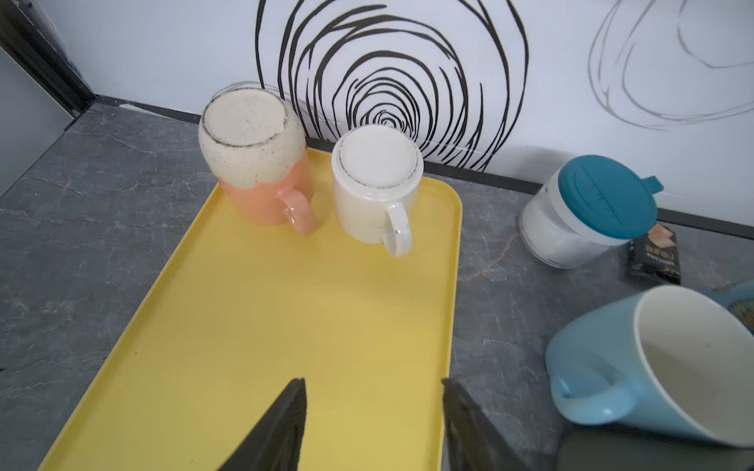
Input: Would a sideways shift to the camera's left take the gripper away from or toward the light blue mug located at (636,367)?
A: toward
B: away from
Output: B
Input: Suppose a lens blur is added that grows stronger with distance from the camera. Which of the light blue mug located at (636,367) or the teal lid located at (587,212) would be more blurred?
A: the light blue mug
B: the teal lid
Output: B
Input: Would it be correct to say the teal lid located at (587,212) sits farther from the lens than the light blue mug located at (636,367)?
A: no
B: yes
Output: B
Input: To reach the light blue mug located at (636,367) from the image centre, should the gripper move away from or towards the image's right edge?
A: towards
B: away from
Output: A
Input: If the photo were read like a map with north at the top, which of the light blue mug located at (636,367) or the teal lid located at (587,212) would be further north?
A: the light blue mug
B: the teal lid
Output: B
